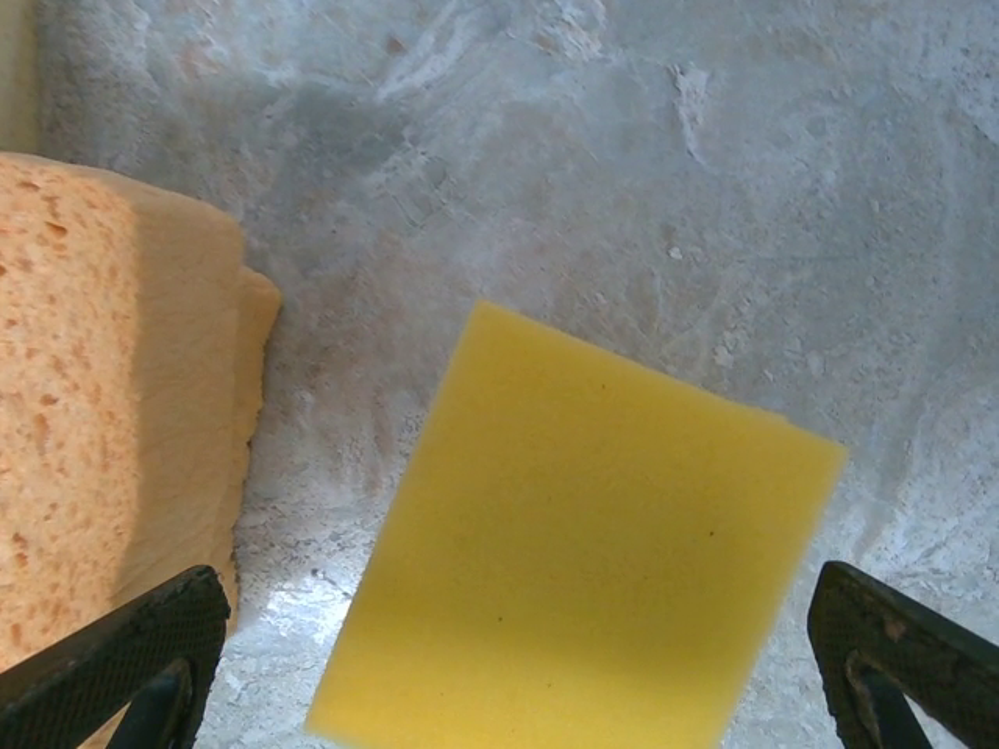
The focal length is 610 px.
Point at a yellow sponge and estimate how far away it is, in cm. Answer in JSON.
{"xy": [578, 545], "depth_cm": 10.5}
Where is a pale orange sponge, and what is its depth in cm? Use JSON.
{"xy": [110, 390], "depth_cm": 9.9}
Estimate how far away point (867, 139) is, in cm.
15.5
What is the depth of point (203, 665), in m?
0.089
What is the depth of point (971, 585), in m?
0.158
